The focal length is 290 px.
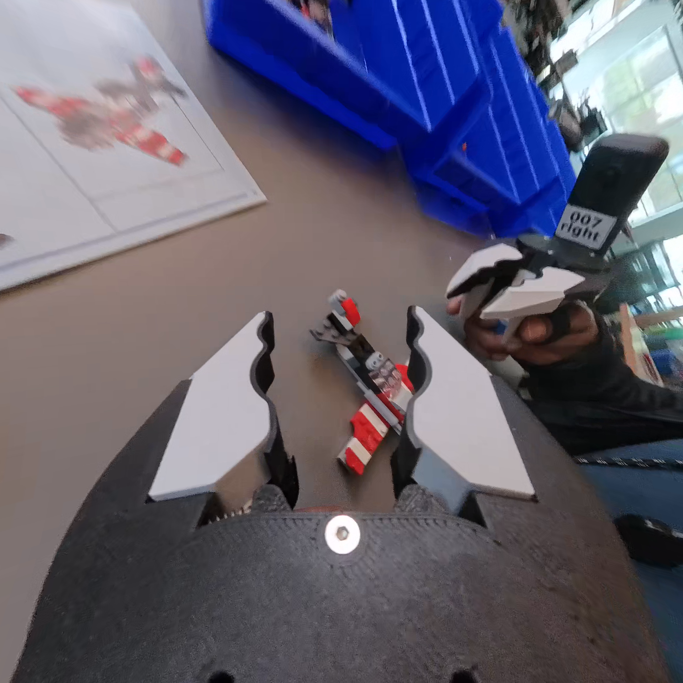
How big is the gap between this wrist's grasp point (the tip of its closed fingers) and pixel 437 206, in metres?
0.281

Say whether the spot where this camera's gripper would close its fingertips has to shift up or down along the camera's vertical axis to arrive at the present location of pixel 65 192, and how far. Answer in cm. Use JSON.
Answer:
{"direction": "up", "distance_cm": 5.0}

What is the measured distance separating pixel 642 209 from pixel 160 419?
716.2 centimetres

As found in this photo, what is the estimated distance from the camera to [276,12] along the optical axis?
6.96 inches

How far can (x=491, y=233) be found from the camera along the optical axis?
0.445 meters

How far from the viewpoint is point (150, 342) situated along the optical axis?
0.134m

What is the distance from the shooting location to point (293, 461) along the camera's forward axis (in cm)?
16.1

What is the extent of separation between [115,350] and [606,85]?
716.7 centimetres

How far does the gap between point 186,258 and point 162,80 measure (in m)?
0.115

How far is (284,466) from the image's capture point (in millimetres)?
157

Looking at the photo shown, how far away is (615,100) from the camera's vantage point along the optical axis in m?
4.415

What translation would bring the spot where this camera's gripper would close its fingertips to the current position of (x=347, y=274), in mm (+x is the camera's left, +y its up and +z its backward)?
(-4, 38, -78)

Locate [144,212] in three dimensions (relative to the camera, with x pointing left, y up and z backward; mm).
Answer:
(101, 66, -146)

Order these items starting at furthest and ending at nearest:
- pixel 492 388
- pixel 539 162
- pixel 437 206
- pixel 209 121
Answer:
pixel 539 162, pixel 437 206, pixel 209 121, pixel 492 388

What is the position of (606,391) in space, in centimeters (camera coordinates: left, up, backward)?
(-27.7, -5.3, -30.0)

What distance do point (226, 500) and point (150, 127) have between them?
0.651 feet

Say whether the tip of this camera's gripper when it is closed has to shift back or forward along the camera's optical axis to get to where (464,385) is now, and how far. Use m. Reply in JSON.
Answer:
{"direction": "back", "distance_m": 0.065}

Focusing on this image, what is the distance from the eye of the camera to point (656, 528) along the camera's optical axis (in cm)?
18.3

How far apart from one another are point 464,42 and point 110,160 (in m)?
0.307

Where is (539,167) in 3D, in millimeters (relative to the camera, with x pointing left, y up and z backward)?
(-279, 246, -404)

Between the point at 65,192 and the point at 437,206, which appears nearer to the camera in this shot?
the point at 65,192

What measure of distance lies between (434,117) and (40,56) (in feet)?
0.936

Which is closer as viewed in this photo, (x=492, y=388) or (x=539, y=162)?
(x=492, y=388)

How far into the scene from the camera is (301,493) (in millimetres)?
161

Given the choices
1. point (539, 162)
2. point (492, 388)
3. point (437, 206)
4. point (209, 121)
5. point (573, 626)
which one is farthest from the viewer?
point (539, 162)

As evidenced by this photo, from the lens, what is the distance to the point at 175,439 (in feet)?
0.234

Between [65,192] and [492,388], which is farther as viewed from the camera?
[65,192]
